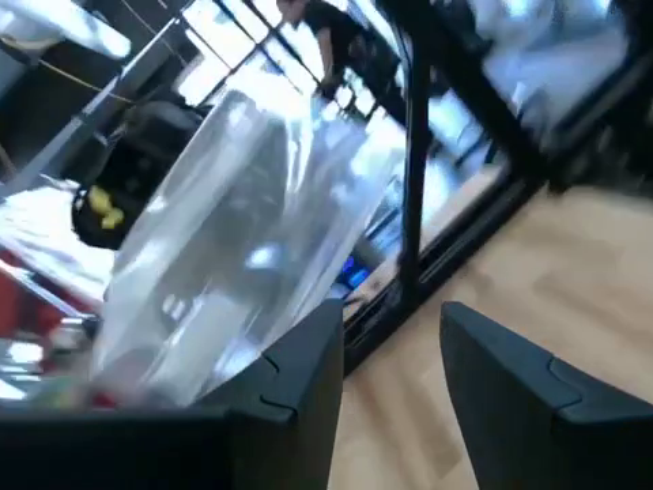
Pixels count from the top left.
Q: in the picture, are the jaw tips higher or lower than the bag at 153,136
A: In the picture, the jaw tips appear lower than the bag at 153,136.
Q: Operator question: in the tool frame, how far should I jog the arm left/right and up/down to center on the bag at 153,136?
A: Move the gripper 14.9 centimetres left and 2.5 centimetres up.
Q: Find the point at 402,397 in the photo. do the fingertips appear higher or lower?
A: In the photo, the fingertips appear higher than the point at 402,397.
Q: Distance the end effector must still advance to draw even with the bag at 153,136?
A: Roughly 20.7 centimetres ahead of the tips.
